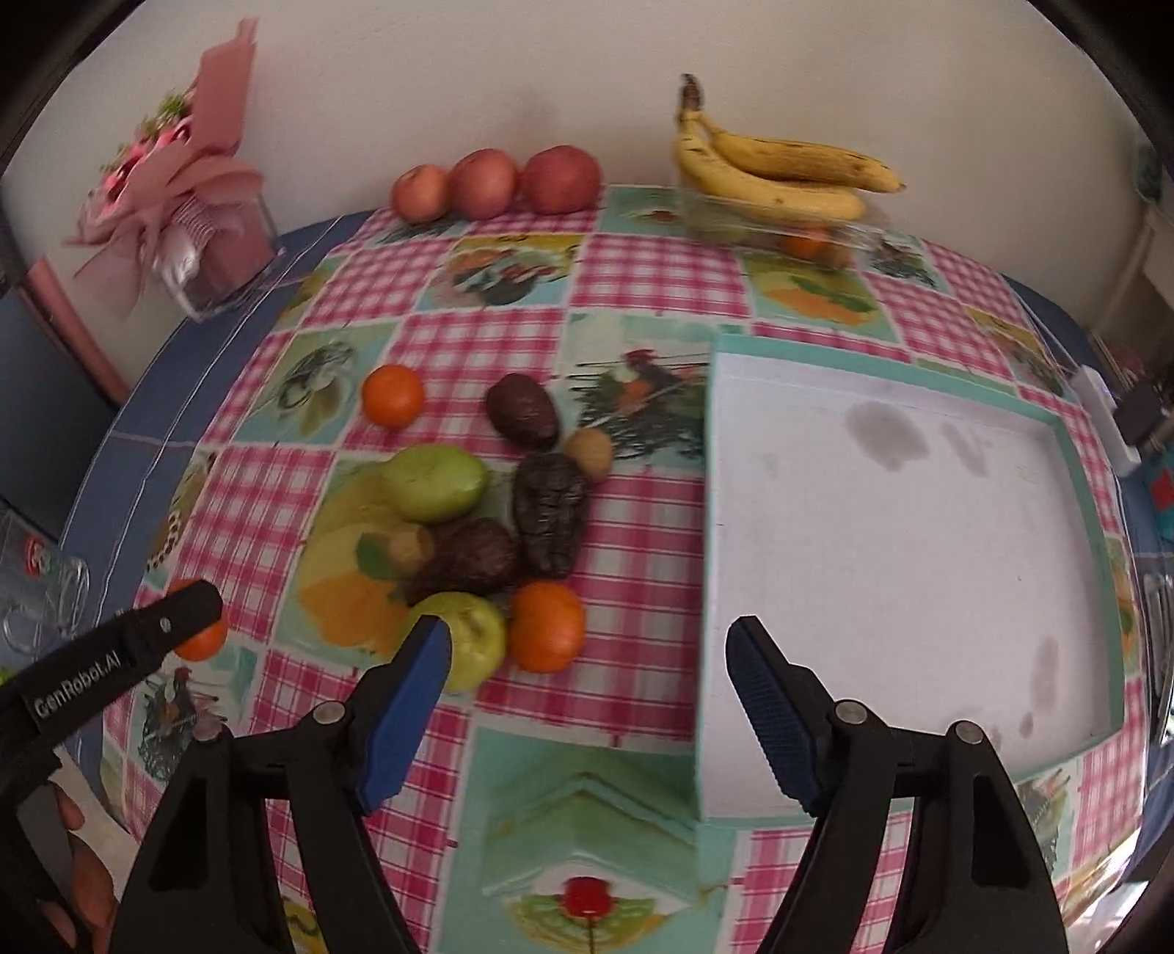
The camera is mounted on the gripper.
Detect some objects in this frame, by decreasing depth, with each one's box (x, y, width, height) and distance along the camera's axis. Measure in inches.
1. red apple: [390, 164, 60, 61], 14.0 in
2. red apple: [449, 148, 69, 72], 13.3 in
3. red apple: [521, 145, 81, 70], 12.9 in
4. orange fruit: [779, 227, 51, 34], 11.4 in
5. clear plastic container: [677, 181, 211, 88], 11.1 in
6. yellow banana: [697, 112, 206, 80], 10.3 in
7. yellow banana: [674, 106, 193, 115], 10.0 in
8. orange fruit: [361, 364, 65, 65], 8.9 in
9. orange fruit: [508, 580, 78, 93], 6.2 in
10. green apple: [401, 591, 106, 102], 5.9 in

